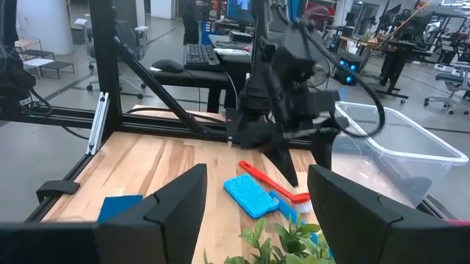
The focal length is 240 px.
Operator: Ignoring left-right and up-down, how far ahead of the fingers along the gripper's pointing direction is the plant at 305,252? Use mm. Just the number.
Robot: 96
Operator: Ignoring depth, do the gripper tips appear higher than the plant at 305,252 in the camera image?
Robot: yes
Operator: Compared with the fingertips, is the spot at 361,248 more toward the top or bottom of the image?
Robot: bottom
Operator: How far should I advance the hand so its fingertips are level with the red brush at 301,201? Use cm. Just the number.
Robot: 30.7
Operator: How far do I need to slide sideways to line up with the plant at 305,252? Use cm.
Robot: right 6.5
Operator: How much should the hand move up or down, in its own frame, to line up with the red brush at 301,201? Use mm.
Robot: down 245
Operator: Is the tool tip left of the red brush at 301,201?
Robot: yes
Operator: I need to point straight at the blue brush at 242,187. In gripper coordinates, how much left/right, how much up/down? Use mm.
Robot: right 4 and down 226
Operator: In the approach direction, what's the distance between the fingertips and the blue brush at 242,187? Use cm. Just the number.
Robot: 32.8
